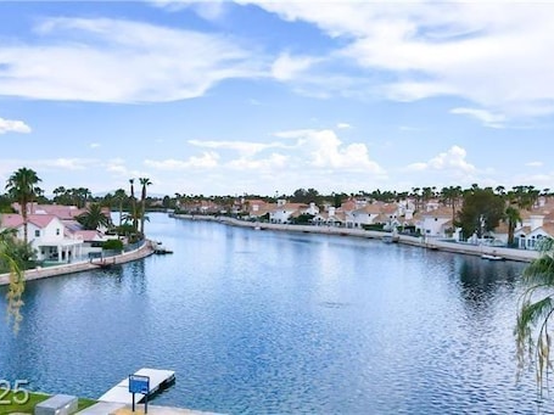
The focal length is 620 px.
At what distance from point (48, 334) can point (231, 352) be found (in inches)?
433

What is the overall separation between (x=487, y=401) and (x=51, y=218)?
52378mm

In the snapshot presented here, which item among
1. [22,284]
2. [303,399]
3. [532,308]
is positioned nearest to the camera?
[532,308]

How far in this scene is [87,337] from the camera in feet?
110

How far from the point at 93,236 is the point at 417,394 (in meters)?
60.2

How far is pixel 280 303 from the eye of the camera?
152 ft

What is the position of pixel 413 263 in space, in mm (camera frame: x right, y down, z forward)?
(17137, 7047, 77782)

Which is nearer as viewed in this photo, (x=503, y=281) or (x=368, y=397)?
(x=368, y=397)

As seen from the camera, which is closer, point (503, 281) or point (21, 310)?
point (21, 310)

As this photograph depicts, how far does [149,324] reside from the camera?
37681 mm

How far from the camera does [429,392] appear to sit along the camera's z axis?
81.5 feet

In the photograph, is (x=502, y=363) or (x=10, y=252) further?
(x=502, y=363)

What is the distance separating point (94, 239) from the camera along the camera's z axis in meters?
77.0

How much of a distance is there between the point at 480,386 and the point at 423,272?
43192mm

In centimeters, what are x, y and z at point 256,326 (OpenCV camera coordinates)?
(-126, 726, 3755)

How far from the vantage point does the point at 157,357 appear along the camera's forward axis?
29496 mm

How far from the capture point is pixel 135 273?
63.5 meters

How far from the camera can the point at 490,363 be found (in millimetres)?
29341

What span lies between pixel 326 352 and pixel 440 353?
570 cm

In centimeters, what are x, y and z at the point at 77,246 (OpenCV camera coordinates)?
(-2275, 444, 7011)

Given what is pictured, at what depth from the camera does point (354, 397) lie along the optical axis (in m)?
24.2

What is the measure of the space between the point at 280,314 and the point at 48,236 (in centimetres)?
3375

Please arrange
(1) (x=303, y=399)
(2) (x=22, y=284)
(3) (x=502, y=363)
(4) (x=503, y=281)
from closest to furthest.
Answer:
(2) (x=22, y=284) → (1) (x=303, y=399) → (3) (x=502, y=363) → (4) (x=503, y=281)
